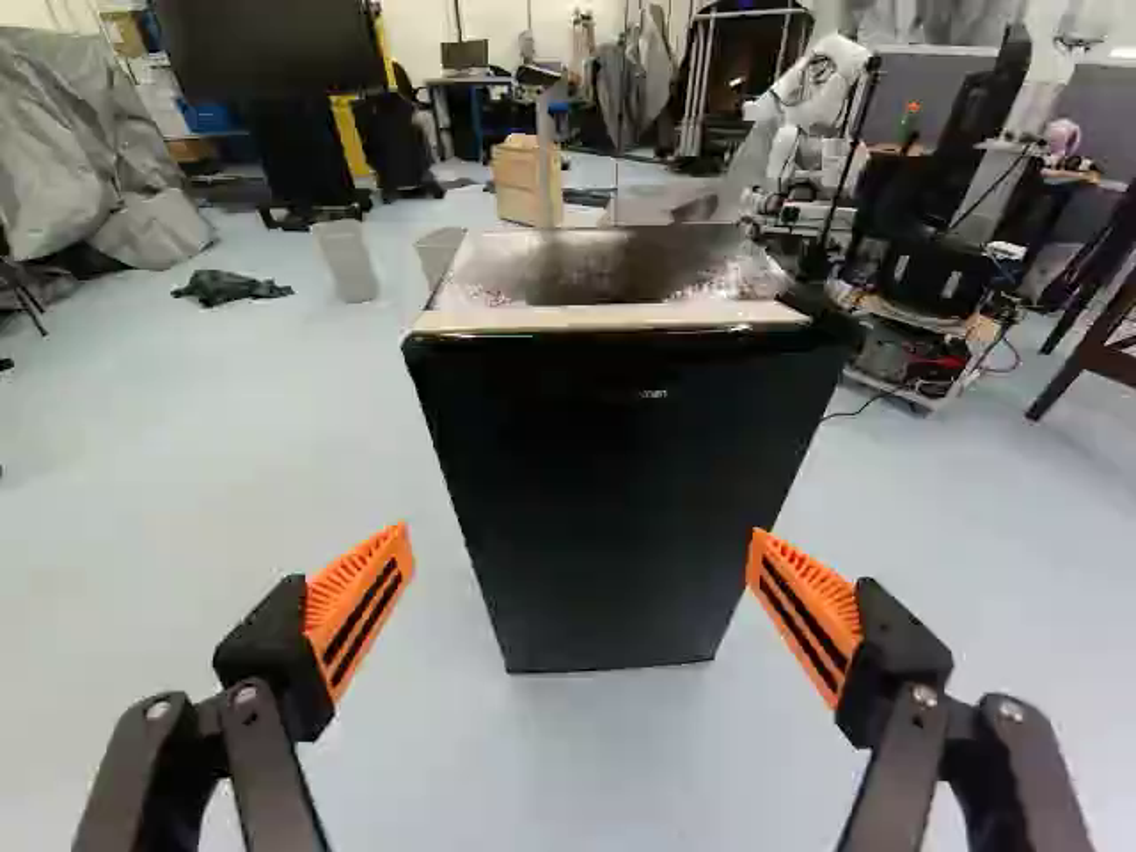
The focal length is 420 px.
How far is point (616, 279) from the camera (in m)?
0.556
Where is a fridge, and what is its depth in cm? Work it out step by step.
Pixel: (611, 496)
Endpoints: (434, 453), (811, 443)
Apparent size = sqrt((811 - 434)^2 + (453 - 443)^2) = 377 px
Real size: about 46.7 cm
Distance = focal length * real size / apparent size = 420 * 46.7 / 377 = 52.0 cm
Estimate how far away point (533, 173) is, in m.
3.281
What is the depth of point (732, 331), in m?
0.448
